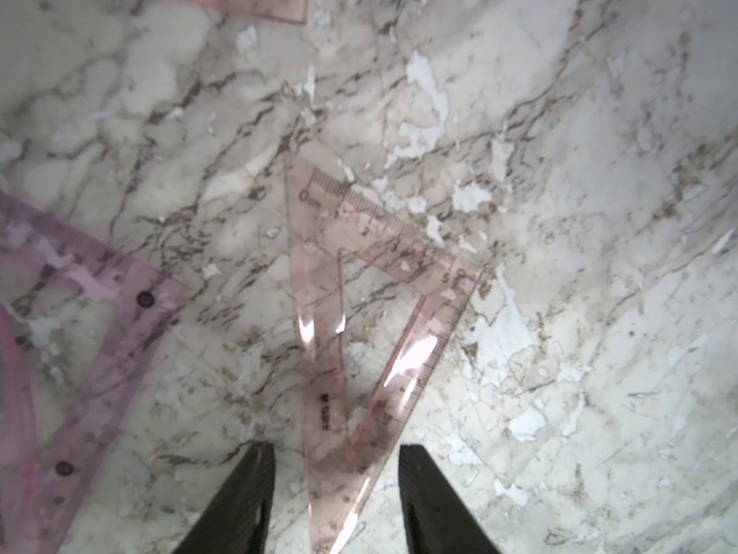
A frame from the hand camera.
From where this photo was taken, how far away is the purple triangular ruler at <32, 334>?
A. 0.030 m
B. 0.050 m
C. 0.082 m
C
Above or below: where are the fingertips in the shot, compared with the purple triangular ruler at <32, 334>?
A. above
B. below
B
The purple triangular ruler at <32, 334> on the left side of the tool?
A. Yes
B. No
A
